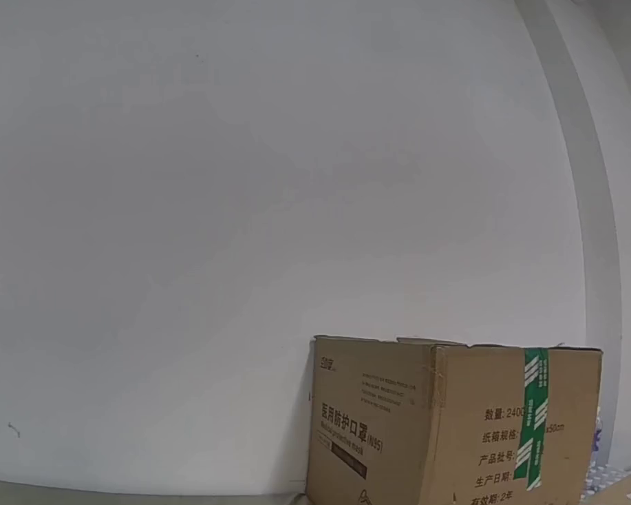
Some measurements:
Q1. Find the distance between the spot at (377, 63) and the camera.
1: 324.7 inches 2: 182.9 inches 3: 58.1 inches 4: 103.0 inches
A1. 3

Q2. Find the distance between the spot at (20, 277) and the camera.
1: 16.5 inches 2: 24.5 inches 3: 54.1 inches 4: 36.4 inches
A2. 4

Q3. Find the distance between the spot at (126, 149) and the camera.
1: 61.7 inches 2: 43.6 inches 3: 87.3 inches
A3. 2

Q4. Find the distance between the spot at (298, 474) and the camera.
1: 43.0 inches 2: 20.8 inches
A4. 1

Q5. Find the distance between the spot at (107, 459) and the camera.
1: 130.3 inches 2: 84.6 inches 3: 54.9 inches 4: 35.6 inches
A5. 4

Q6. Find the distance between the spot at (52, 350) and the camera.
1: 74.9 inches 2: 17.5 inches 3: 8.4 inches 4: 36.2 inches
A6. 4

